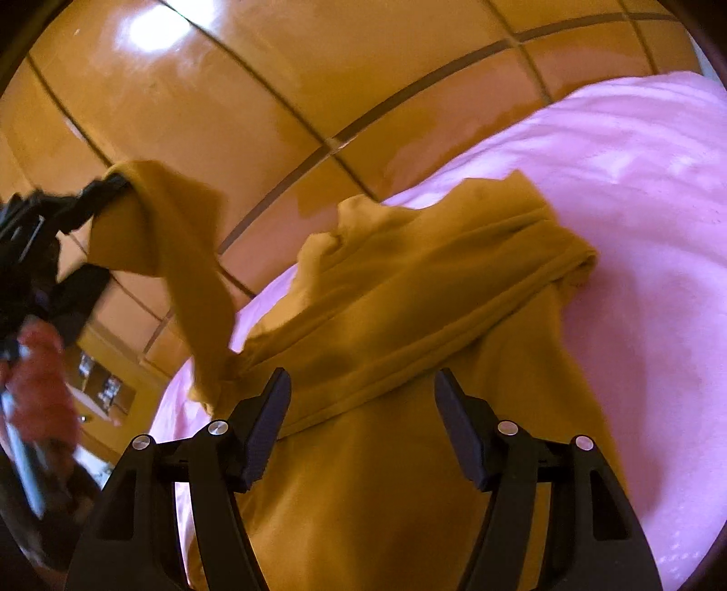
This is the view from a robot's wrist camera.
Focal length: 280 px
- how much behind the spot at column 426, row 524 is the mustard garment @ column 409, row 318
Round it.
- About 3 inches.
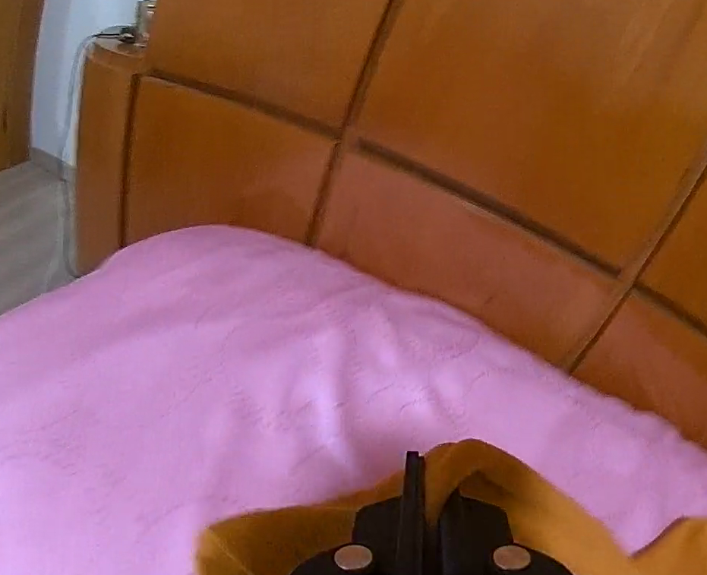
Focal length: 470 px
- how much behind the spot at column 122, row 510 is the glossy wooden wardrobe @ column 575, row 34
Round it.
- About 6 inches.
